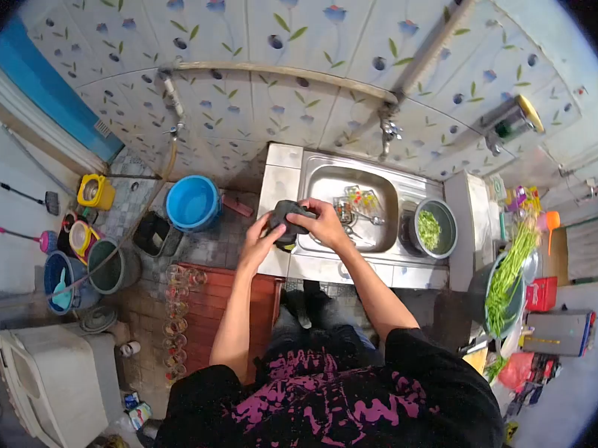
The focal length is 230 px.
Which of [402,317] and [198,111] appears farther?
[198,111]

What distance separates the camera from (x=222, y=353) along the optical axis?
0.369 meters

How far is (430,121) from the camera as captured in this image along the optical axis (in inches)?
22.52

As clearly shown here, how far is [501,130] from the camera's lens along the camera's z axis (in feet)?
1.413

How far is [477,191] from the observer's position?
751mm

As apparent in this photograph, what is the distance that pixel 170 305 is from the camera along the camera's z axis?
0.705m

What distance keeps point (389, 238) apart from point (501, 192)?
0.781m

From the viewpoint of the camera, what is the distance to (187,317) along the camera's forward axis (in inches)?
29.51

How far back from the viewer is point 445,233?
80.7 centimetres

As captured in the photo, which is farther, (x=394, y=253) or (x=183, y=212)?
(x=183, y=212)

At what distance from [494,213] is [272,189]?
1468 millimetres

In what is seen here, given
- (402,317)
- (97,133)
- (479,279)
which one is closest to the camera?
(402,317)

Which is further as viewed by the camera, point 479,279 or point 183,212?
point 183,212

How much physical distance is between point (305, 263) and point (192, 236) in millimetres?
944

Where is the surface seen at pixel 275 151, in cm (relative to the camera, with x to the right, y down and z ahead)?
(-8.7, -27.2, 82.6)

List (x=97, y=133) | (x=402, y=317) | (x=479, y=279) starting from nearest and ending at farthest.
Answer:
(x=402, y=317)
(x=479, y=279)
(x=97, y=133)

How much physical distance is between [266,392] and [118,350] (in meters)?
1.474

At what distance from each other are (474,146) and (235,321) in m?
0.917

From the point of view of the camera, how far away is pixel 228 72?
500mm

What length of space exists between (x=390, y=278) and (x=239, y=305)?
0.596 m

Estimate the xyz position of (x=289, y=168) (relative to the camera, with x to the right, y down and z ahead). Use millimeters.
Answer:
(-34, -203, 826)

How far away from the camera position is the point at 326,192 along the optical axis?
92.1 cm

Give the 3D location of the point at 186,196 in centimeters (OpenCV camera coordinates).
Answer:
(-65.6, -16.5, 122.6)
